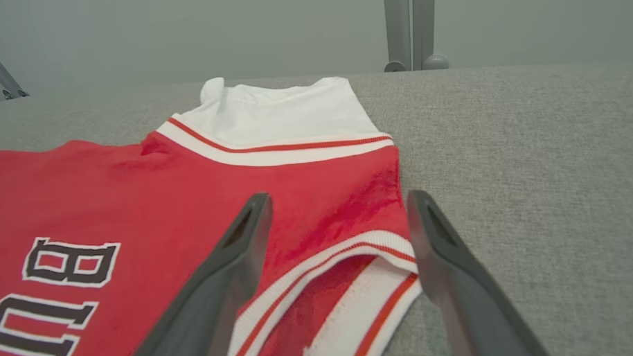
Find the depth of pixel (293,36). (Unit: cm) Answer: 58.5cm
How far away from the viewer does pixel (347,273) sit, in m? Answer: 0.142m
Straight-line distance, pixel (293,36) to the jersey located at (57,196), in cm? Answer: 46.2cm
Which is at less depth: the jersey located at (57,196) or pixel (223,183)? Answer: pixel (223,183)
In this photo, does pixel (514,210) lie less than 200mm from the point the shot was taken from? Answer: yes
